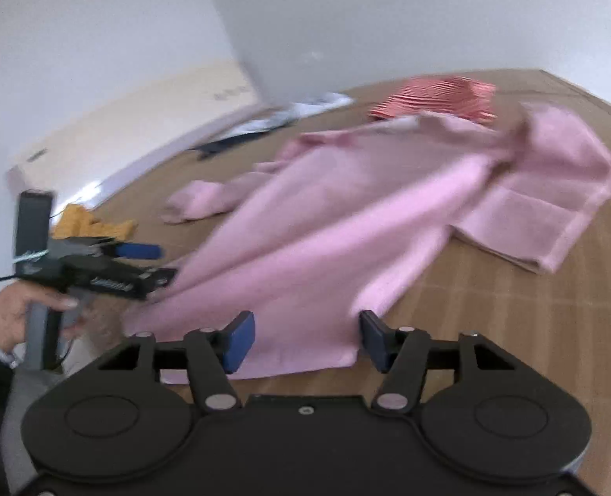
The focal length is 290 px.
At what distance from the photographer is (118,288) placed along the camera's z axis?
0.715 feet

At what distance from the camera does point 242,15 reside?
1.739 metres

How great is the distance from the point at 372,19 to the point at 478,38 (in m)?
0.644

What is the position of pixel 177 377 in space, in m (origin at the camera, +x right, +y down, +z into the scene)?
(-0.078, 0.078, 0.153)

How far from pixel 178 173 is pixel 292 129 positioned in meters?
0.418

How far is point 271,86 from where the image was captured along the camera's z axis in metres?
2.074

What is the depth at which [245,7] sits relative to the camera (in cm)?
167.4

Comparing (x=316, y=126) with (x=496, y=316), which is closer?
(x=496, y=316)

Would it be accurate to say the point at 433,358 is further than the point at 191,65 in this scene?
No

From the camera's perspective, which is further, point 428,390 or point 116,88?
point 116,88

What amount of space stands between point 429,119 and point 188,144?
1.739 meters

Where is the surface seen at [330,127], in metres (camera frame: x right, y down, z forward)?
(0.060, -0.292, 0.667)

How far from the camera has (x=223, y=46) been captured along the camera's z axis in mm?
1908

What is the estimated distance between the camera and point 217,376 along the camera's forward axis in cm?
6.5

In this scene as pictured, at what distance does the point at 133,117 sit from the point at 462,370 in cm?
197.9

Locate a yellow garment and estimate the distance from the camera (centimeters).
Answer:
(89, 223), 55.4 centimeters

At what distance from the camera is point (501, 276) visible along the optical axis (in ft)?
0.472

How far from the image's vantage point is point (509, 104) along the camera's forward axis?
0.420m
